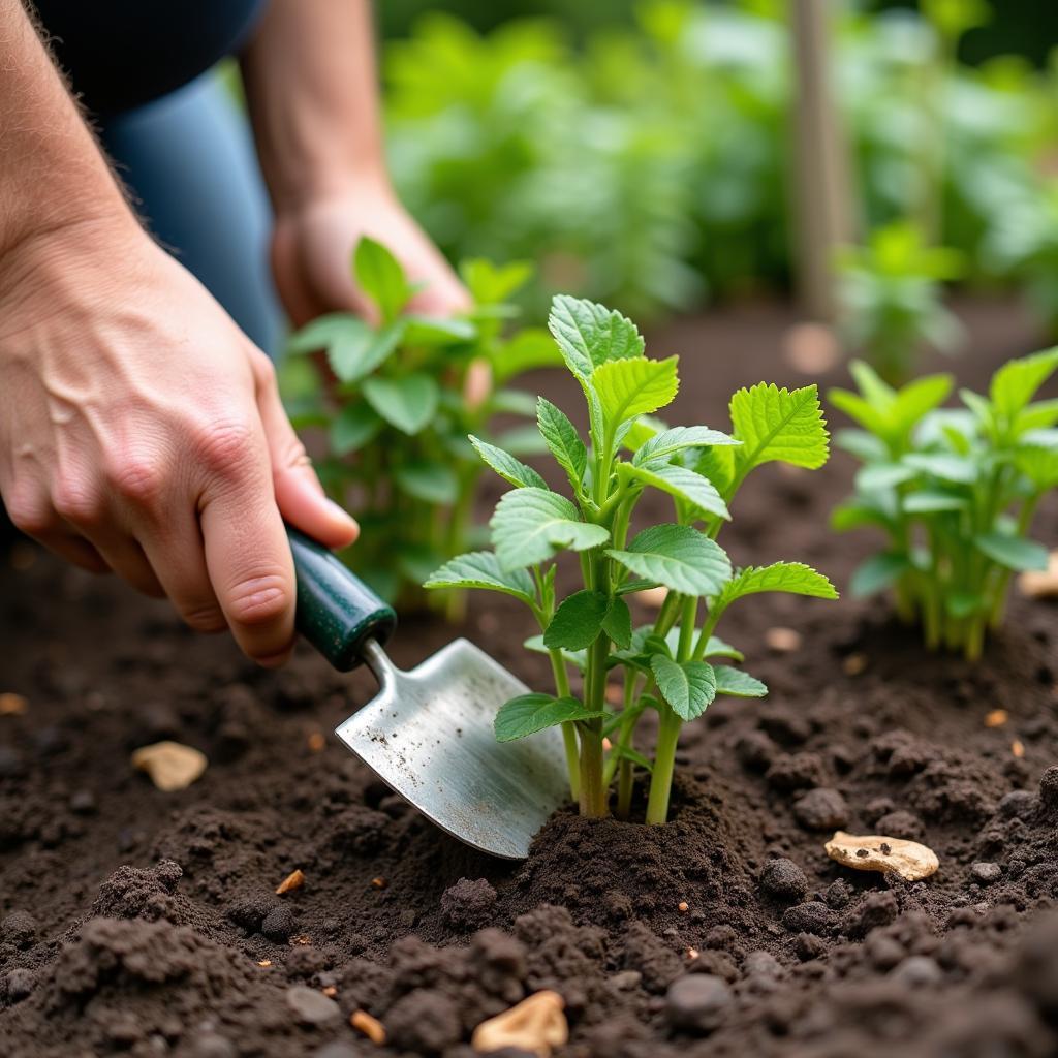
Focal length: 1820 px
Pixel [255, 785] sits 71.8 centimeters from the camera.
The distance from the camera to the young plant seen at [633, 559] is 56.3 centimeters.
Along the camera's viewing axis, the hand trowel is 65.7 centimeters out.
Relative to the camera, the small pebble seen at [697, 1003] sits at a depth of 54.8 centimeters.
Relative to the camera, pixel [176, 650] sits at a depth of 86.3 centimeters.
